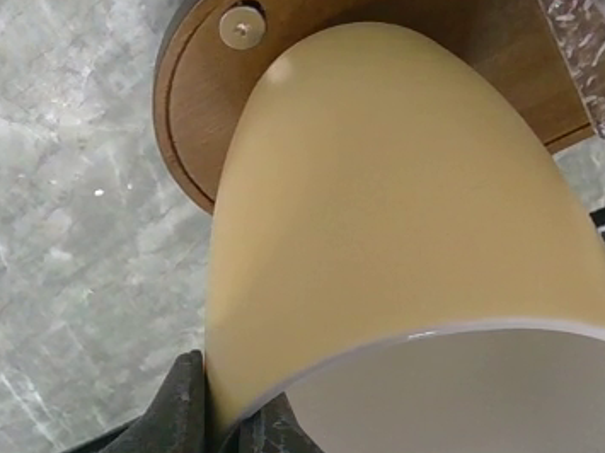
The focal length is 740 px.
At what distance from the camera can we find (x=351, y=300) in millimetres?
105

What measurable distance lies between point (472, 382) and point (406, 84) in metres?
0.069

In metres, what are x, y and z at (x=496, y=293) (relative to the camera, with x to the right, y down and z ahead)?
(0.027, 0.009, 0.102)

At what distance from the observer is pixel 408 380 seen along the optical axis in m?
0.172

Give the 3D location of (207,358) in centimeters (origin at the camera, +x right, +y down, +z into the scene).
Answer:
(-1.7, 2.3, 12.6)

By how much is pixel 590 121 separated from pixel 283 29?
0.312ft

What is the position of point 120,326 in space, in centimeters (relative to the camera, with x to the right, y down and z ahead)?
(-7.6, 4.2, 30.1)

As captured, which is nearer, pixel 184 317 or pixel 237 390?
pixel 237 390

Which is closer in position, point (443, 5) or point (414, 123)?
point (414, 123)

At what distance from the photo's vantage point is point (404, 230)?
0.370 ft

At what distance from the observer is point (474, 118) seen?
142 millimetres

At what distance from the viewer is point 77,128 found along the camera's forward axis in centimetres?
23.5

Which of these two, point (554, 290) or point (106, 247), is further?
point (106, 247)

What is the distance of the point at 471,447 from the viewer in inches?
6.35

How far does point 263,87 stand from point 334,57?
2.4 cm

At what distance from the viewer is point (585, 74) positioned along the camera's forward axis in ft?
0.688

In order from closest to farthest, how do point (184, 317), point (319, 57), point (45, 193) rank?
1. point (319, 57)
2. point (45, 193)
3. point (184, 317)

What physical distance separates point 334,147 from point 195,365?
0.154 ft

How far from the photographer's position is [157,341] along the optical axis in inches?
12.25

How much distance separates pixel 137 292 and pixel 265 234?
0.573 feet

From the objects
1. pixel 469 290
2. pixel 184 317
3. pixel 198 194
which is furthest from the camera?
pixel 184 317

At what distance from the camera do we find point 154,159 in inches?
9.74

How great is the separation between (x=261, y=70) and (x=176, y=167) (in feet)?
0.130
